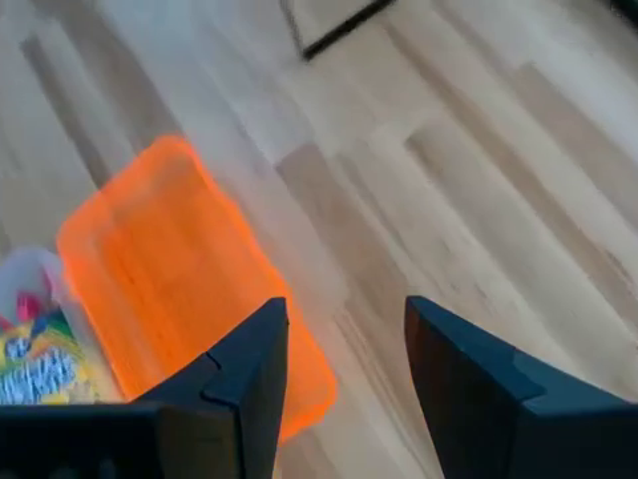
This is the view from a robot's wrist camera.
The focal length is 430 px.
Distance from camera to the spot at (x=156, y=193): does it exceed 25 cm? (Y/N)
Y
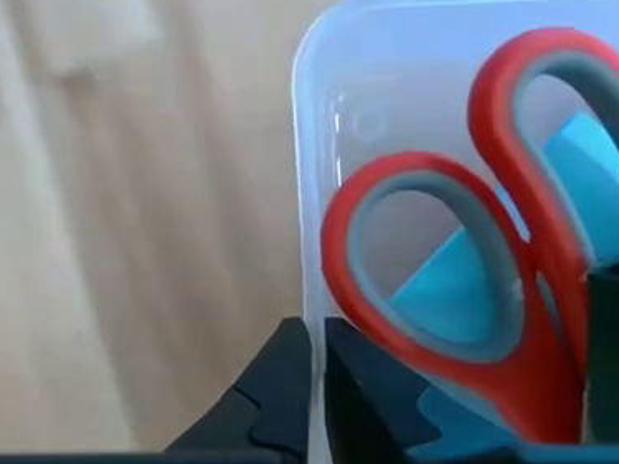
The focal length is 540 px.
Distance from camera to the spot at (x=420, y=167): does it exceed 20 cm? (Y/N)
N
